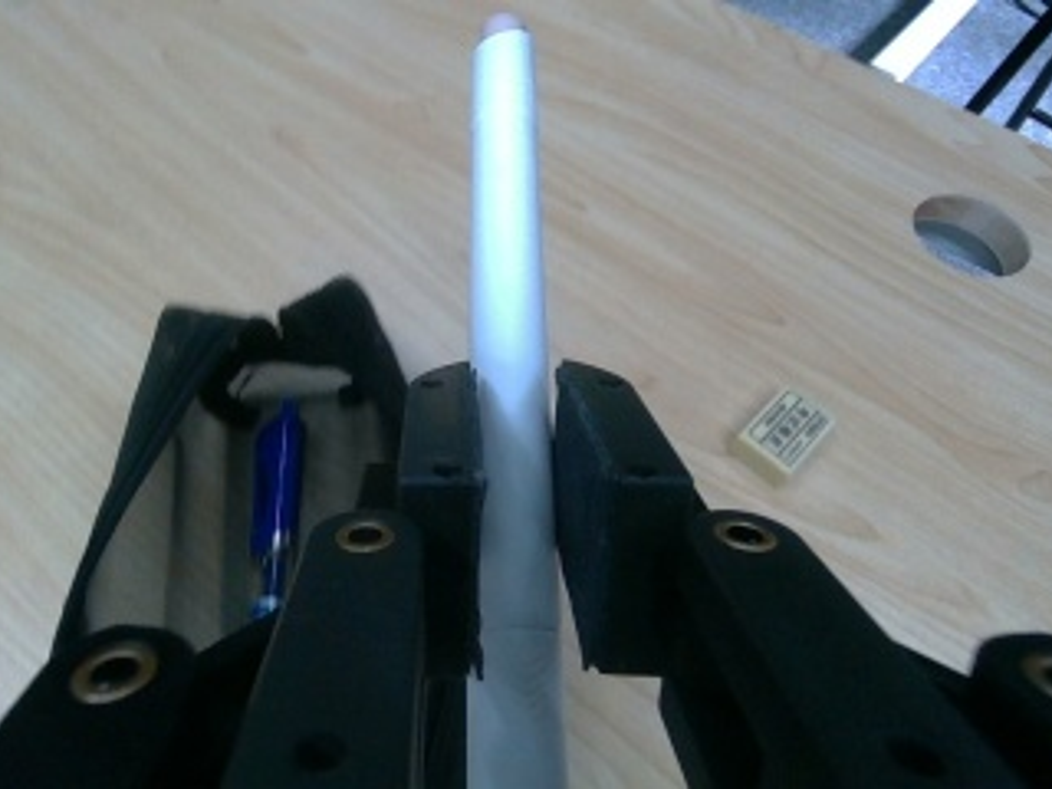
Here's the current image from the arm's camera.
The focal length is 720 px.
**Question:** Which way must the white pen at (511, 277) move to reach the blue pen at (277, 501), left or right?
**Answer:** left

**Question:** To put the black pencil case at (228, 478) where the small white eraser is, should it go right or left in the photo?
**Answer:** right

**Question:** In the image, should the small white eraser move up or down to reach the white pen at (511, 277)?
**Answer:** up

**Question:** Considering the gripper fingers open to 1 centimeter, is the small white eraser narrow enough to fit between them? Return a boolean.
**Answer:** False

